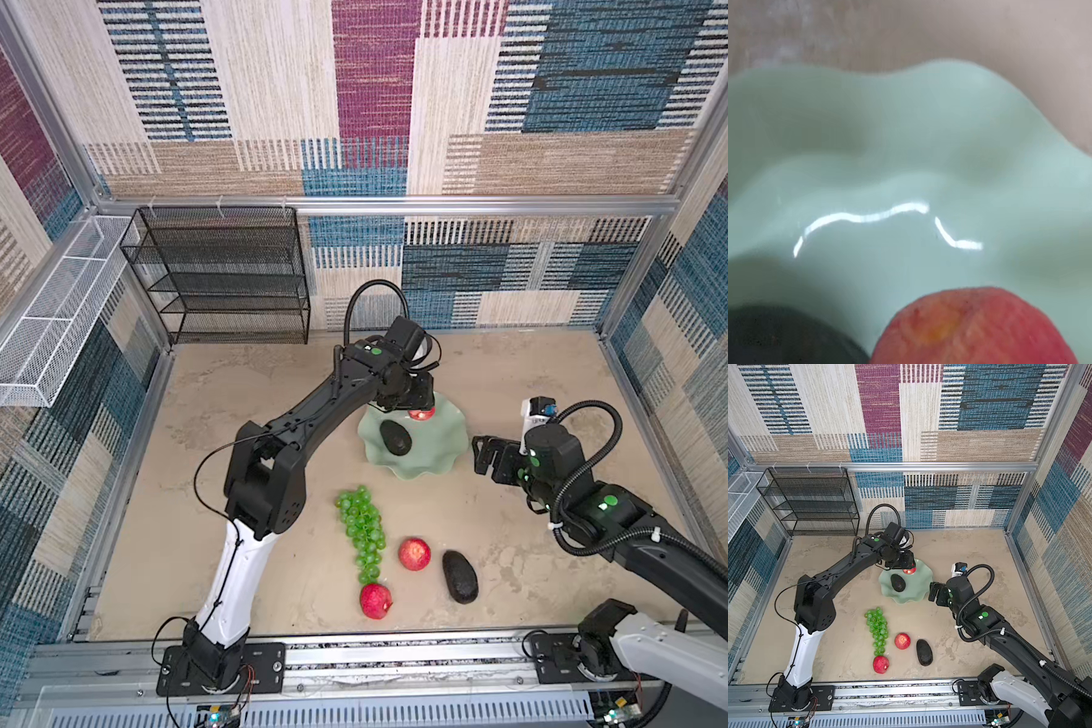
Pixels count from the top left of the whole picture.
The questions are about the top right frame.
**Question:** Going by depth from the camera, is the spot at pixel x=1085, y=163 the nearer one relative to the spot at pixel x=796, y=221? (Y/N)
**Answer:** Y

**Question:** Estimate the real-world distance between the spot at pixel x=796, y=221 and the spot at pixel x=1077, y=239.
**Answer:** That's roughly 12 centimeters.

**Question:** Give me the range from the camera to the spot at pixel x=1042, y=225.
**Answer:** It's 18 centimeters away.

**Question:** Range to the spot at pixel x=835, y=345?
**Answer:** The spot at pixel x=835, y=345 sits about 17 centimeters away.

**Question:** Say whether the spot at pixel x=958, y=180 is located less than 9 centimeters from the camera that shot this. (Y/N)
**Answer:** N

**Question:** Tell me: the spot at pixel x=875, y=15 or the spot at pixel x=1077, y=239, which is nearer the camera?
**Answer:** The spot at pixel x=1077, y=239, I think.

**Question:** Estimate the distance that separates the spot at pixel x=958, y=180 and the spot at pixel x=875, y=15.
**Answer:** Best guess: 9 centimeters.

